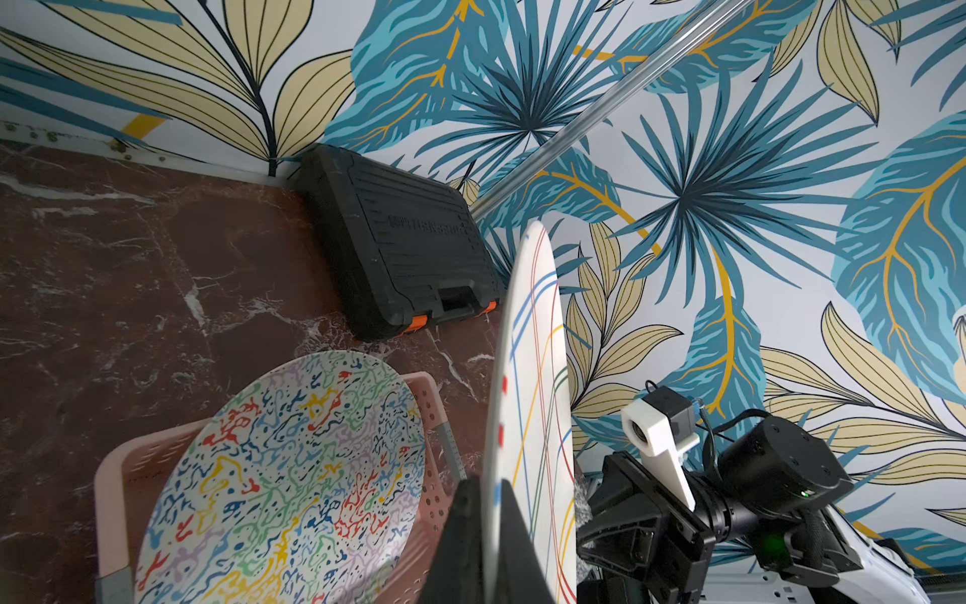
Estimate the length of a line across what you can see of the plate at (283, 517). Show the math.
True span ≈ 24.6 cm
Edges: (170, 477), (422, 477)
Span in pixels = 422 − 170 = 252 px
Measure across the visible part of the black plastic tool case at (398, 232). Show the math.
True span ≈ 27.2 cm
Edges: (371, 160), (432, 323)
Span in pixels = √((432 − 371)² + (323 − 160)²) = 174 px
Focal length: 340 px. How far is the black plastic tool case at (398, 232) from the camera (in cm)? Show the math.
Depth = focal length × true span ÷ span in pixels = 340 × 27.2 ÷ 174 = 53.1 cm
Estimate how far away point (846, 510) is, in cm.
62.4
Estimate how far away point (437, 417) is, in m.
0.429
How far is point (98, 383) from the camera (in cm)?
26.9
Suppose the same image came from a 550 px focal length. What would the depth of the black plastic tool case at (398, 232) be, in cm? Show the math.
Depth = focal length × true span ÷ span in pixels = 550 × 27.2 ÷ 174 = 86.0 cm
